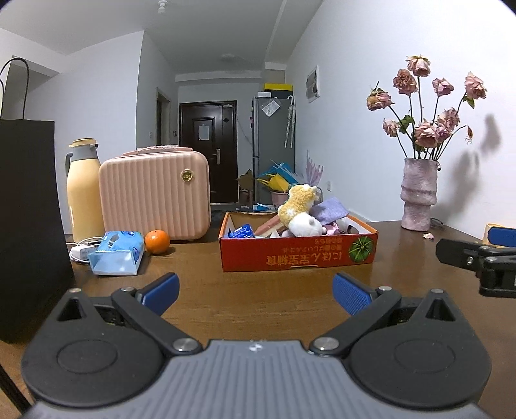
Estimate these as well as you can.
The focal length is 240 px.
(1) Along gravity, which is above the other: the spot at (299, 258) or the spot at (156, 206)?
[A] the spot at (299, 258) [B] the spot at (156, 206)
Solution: B
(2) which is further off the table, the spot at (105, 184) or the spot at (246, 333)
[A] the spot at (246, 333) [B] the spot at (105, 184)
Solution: B
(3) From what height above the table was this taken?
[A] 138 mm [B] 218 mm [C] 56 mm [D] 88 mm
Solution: B
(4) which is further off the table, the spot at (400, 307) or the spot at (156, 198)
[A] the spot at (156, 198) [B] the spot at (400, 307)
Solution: B
